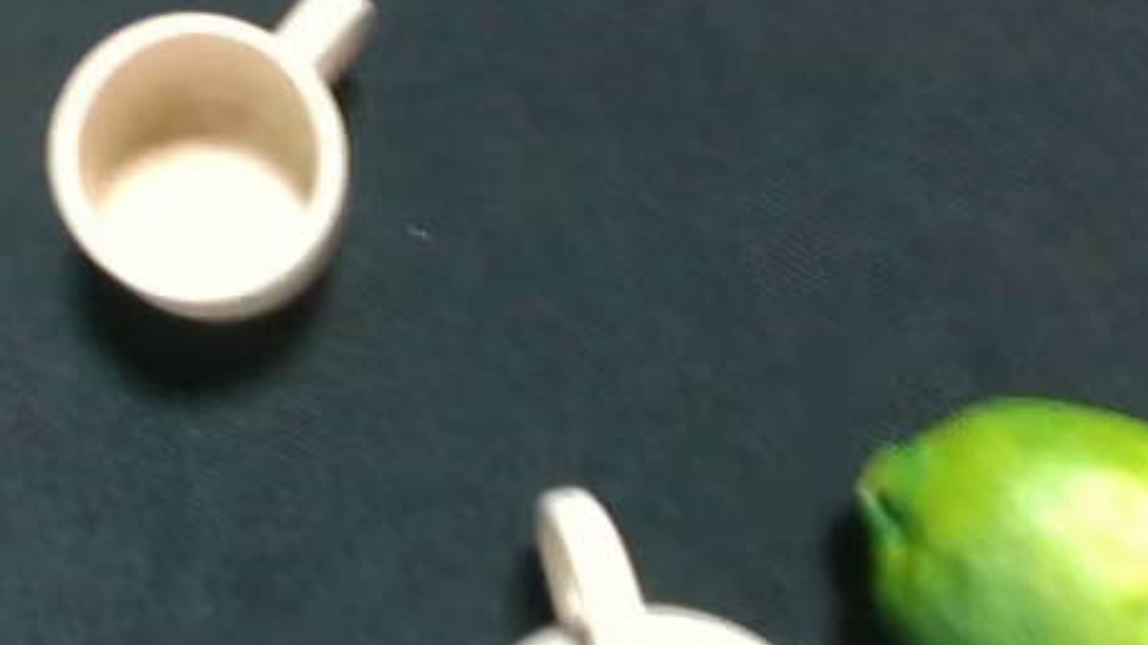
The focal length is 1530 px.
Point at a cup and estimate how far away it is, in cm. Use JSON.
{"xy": [195, 132], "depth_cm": 32.3}
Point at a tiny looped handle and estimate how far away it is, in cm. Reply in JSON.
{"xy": [590, 575], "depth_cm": 28.4}
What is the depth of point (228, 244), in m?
0.326
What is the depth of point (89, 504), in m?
0.329
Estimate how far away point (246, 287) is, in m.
0.293
